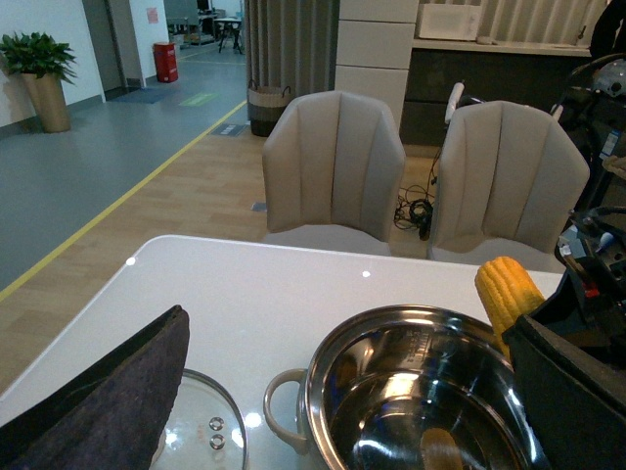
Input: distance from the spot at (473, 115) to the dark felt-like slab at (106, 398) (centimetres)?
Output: The 3D distance between the spot at (473, 115) and the dark felt-like slab at (106, 398) comes to 137.2 centimetres.
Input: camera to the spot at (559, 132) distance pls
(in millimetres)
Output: In camera coordinates, the spot at (559, 132) has a depth of 1210 millimetres.
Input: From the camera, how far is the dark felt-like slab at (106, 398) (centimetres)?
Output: Along the camera's viewing axis, the dark felt-like slab at (106, 398) is 6.8 centimetres out.
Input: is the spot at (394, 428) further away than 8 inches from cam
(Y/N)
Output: Y
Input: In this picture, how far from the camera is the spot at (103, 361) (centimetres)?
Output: Looking through the camera, the spot at (103, 361) is about 7.7 centimetres away.
